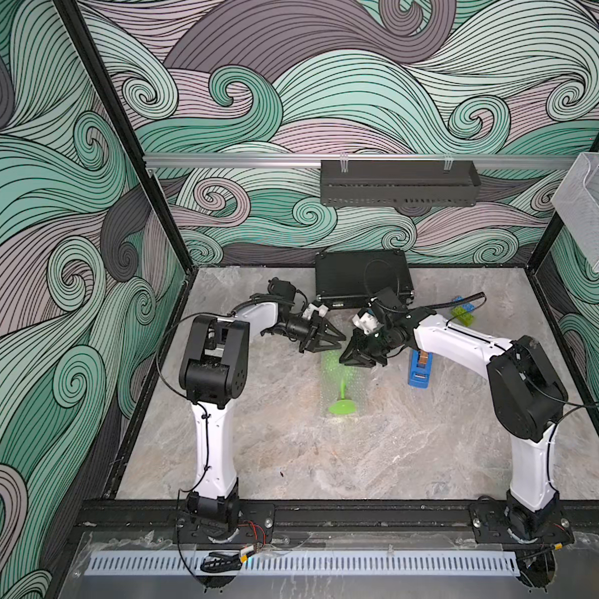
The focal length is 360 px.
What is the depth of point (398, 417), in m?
0.903
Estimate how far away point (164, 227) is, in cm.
112.5
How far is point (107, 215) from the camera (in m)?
0.868
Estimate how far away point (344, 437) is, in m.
0.871
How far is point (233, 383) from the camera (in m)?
0.573
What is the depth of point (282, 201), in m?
1.101
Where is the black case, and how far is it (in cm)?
(365, 276), 79.8 cm
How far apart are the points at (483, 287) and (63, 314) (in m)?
1.117
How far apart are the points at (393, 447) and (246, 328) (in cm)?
48.7
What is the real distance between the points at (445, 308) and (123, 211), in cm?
83.2
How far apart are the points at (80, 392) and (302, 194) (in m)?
0.738
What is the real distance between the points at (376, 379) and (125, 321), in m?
0.672
